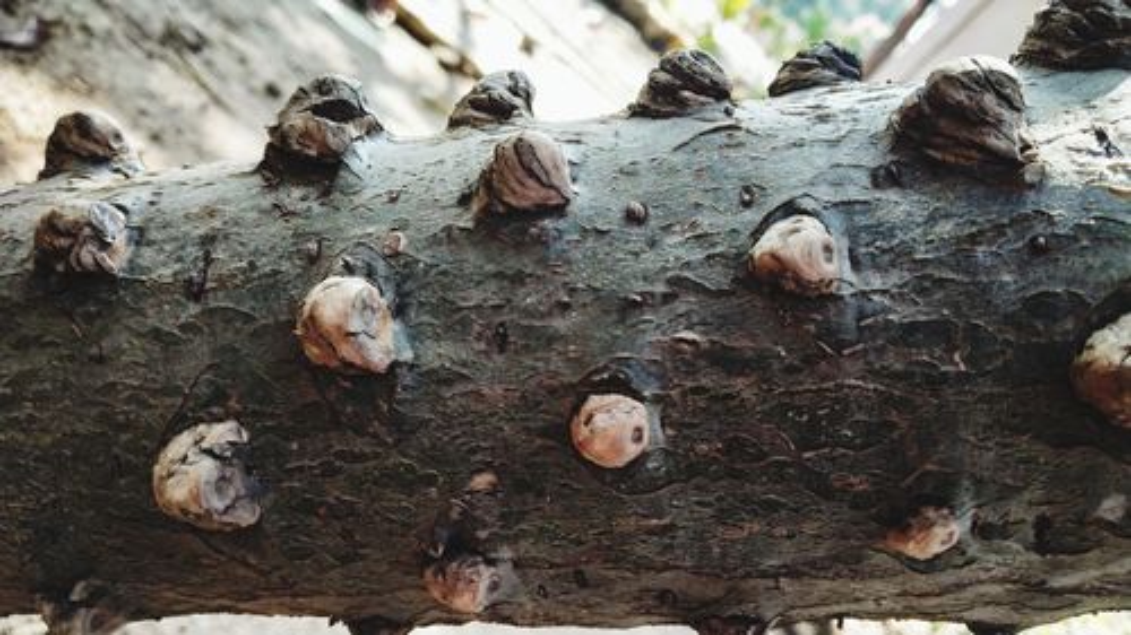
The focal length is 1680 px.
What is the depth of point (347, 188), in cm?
41.1
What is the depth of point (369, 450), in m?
0.387
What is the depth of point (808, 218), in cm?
36.7
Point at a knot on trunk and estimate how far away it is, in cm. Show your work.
Position in the image: (971, 118)
Opposite edges: (912, 93), (1034, 148)
Size in pixels = sqrt((1034 - 912)**2 + (148 - 93)**2) = 134 px
True size ~ 2.9 cm
Depth = focal length * true size / size in pixels = 1680 * 2.9 / 134 = 36.4 cm
